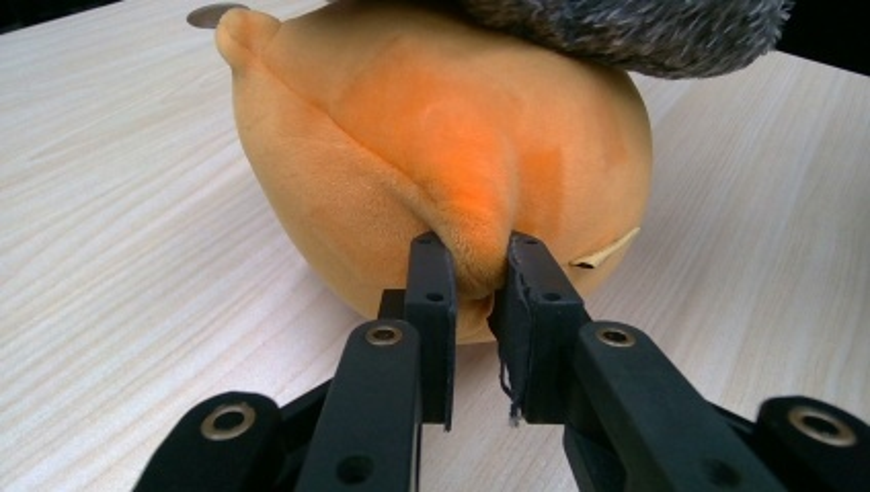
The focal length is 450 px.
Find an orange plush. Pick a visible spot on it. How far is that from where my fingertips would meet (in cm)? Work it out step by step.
Where the fingertips would meet: pixel (473, 275), depth ~ 11.4 cm
Orange plush: pixel (423, 126), depth ~ 11.6 cm
Forward = object depth - fingertip depth = 11.6 - 11.4 = 0.2 cm
Right of the fingertips ~ -1.3 cm
Down from the fingertips ~ -3.9 cm
Straight-line distance = sqrt(forward**2 + right**2 + down**2) = sqrt(0.2**2 + (-1.3)**2 + (-3.9)**2) = 4.1 cm
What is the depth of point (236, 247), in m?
0.201
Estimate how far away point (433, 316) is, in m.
0.075
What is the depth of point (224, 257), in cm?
19.7
